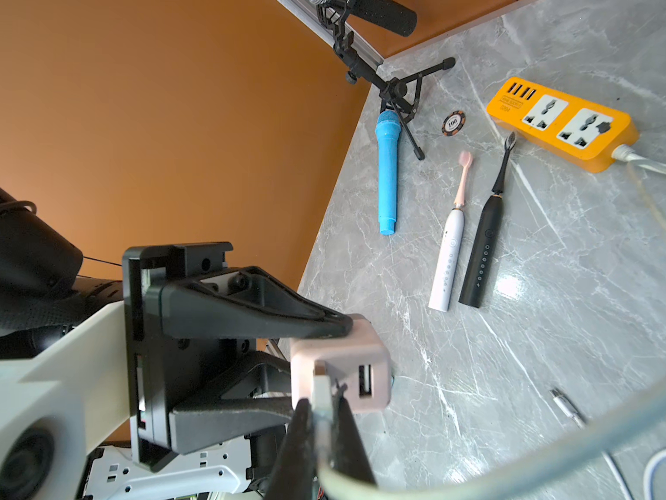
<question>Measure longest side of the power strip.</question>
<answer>0.155 metres.</answer>
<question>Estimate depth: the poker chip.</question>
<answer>0.477 metres.</answer>
